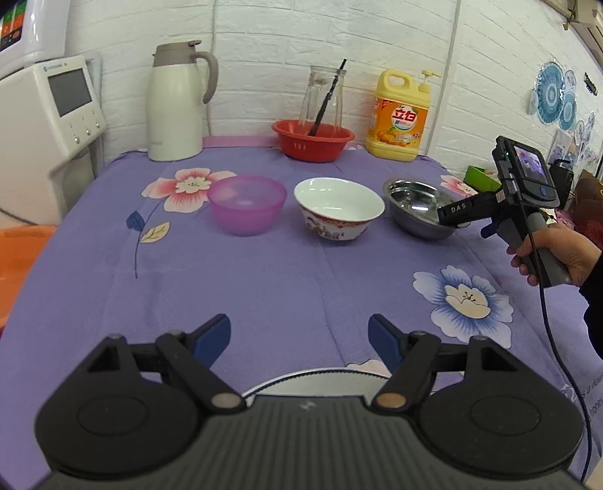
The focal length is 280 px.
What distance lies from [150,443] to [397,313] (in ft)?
0.849

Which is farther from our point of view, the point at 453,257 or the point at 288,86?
the point at 288,86

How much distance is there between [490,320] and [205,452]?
32.5 centimetres

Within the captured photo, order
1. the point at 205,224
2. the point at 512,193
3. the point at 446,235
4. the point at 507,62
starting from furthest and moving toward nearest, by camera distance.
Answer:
1. the point at 507,62
2. the point at 446,235
3. the point at 205,224
4. the point at 512,193

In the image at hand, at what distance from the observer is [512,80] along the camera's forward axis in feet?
2.289

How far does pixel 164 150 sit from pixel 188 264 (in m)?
0.355

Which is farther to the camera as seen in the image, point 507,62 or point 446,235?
point 507,62

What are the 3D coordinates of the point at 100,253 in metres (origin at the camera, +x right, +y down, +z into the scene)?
(-0.254, 0.004, 0.269)

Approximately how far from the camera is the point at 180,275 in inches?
10.54

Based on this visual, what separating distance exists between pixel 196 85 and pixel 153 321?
47.2cm

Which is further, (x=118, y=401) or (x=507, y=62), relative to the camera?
(x=507, y=62)

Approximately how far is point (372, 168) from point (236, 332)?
0.492m

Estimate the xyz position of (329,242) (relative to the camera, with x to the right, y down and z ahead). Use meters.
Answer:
(0.023, -0.010, 0.349)

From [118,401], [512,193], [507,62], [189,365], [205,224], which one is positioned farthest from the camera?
[507,62]

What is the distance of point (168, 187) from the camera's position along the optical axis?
0.412m

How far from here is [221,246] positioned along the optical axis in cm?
31.4

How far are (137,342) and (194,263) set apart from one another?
0.112 meters

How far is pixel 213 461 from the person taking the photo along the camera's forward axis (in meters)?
0.039

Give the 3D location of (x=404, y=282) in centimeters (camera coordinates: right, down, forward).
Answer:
(10.7, 3.7, 30.7)

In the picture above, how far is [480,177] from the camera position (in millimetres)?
855

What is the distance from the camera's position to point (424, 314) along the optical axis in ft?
0.890

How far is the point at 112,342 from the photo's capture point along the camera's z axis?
0.076 metres

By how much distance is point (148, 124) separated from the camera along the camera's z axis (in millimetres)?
471
